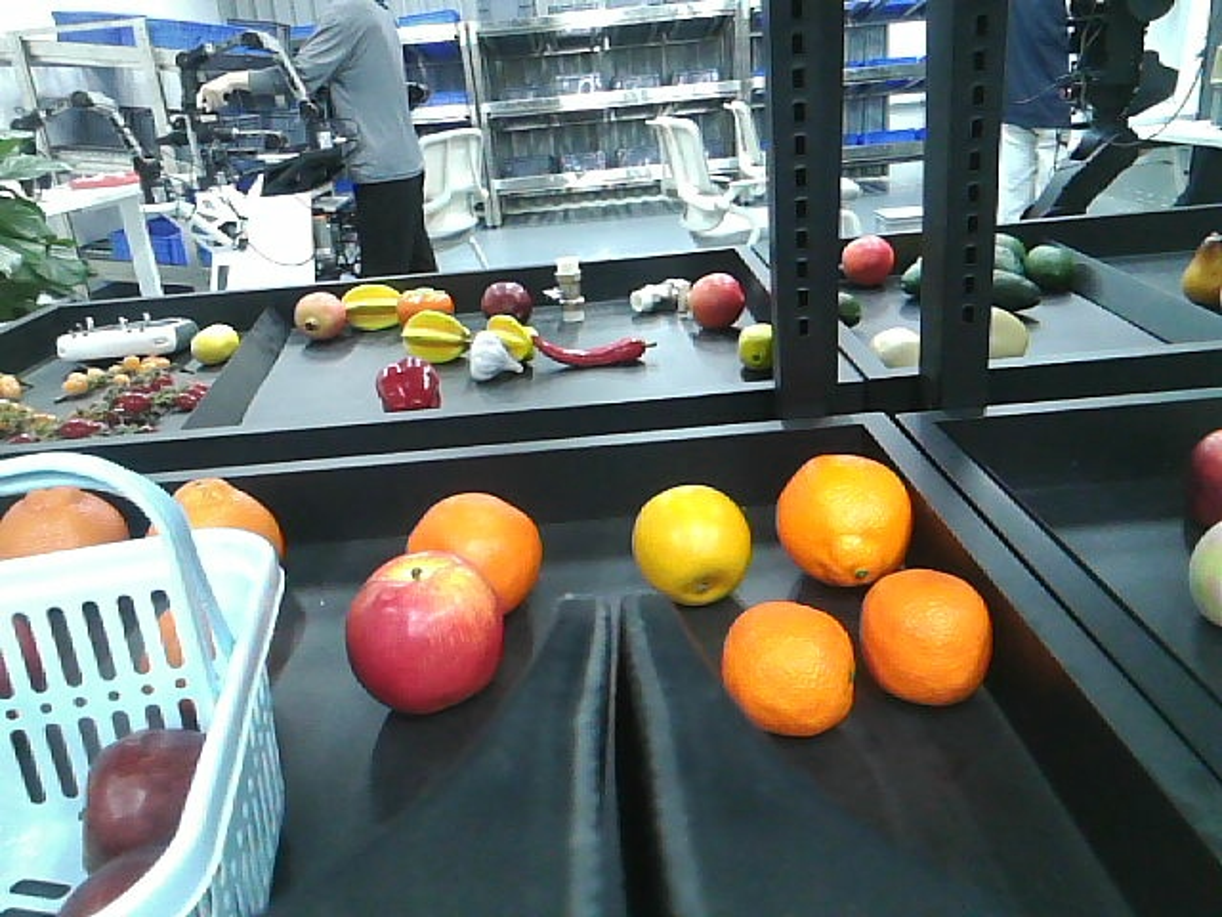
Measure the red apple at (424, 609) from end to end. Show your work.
Actual size ≈ 9.9 cm
Edge pixels: (424, 553), (424, 713)
Size in pixels = 713 - 553 = 160 px
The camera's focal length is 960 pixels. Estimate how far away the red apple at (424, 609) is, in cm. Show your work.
Distance from the camera = focal length · actual size / size in pixels = 960 · 9.9 / 160 = 59.4 cm
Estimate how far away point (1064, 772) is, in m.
0.492
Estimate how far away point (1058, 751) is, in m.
0.498
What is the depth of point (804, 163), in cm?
77.9
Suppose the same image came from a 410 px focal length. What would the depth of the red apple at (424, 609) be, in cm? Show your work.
Distance from the camera = focal length · actual size / size in pixels = 410 · 9.9 / 160 = 25.4 cm
